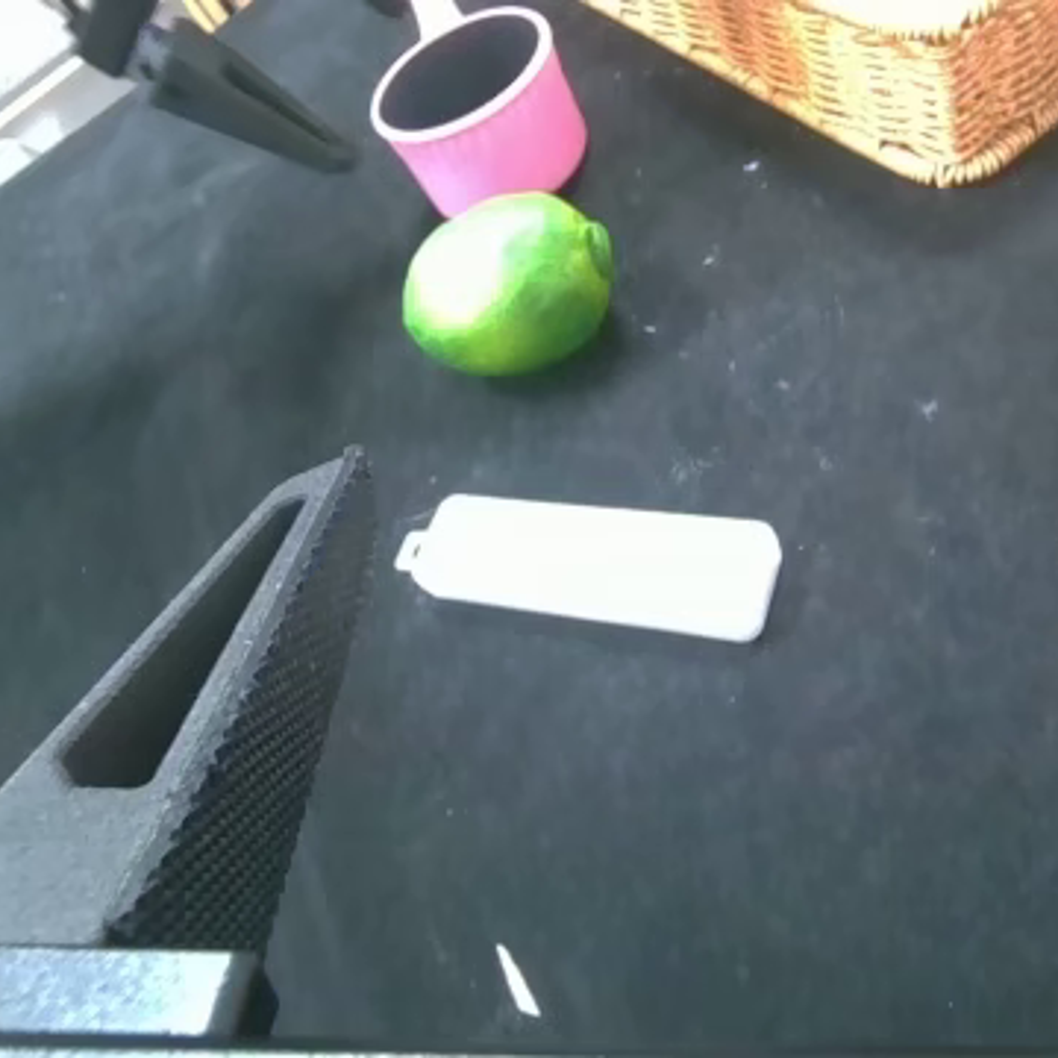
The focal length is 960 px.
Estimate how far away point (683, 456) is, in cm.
33.5
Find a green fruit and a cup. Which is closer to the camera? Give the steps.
Green fruit: at (509, 274), depth ≈ 33.7 cm
Cup: at (495, 57), depth ≈ 45.5 cm
Compare the depths: 33.7 < 45.5
Closer: green fruit
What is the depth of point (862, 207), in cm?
36.8
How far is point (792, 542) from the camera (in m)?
0.30
